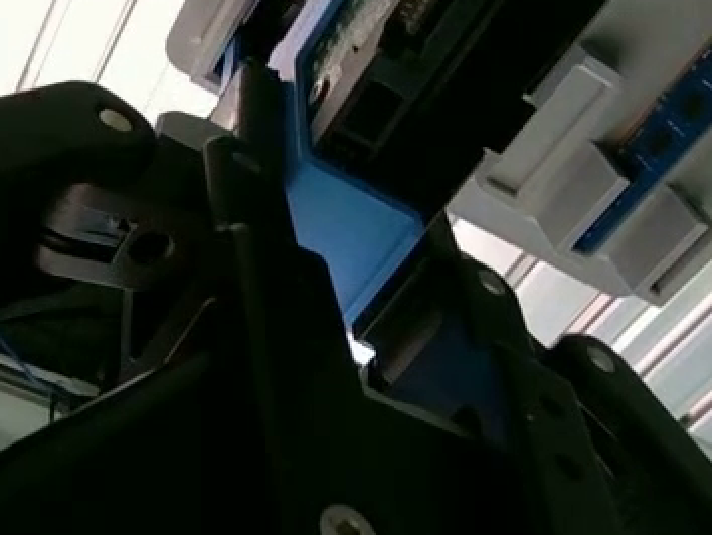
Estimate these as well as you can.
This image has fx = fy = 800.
point column 260, row 326 depth from viewpoint	8.1 cm.
point column 411, row 375 range from camera	12.2 cm.
camera range to point column 210, row 95	27.1 cm.
point column 260, row 326 / point column 210, row 95 distance	20.5 cm.
point column 423, row 242 distance to camera	13.2 cm.
